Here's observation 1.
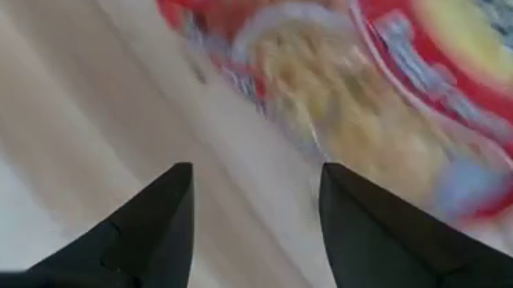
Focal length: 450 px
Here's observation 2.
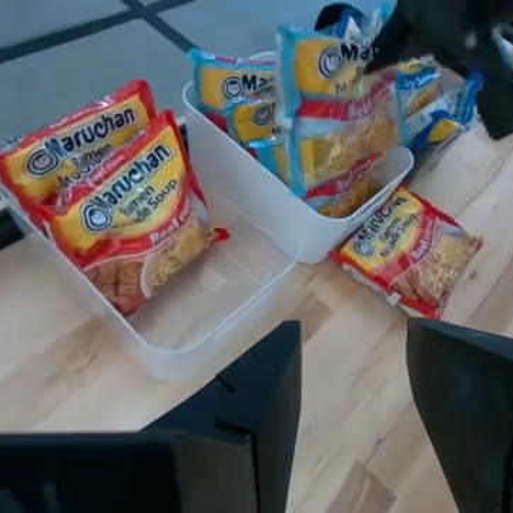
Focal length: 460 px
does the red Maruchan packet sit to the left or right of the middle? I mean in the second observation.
left
